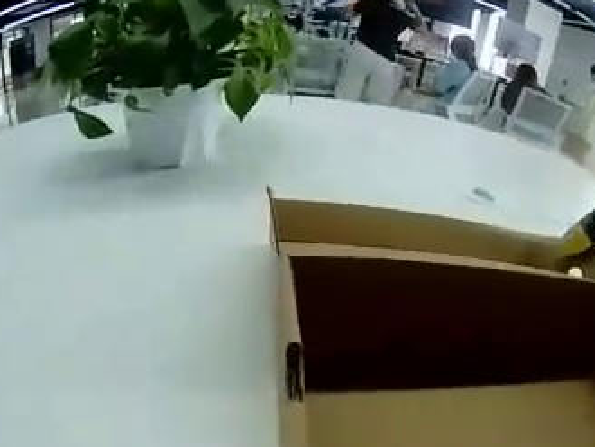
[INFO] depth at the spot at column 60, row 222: 40.5 centimeters.
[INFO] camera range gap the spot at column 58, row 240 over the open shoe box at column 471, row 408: 15.9 centimeters.
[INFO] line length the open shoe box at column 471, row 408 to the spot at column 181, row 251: 28.7 centimeters.
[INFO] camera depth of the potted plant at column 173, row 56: 40.8 centimeters.
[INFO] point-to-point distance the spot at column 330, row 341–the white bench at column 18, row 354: 24.6 centimeters.
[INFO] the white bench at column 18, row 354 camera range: 23.2 centimeters.
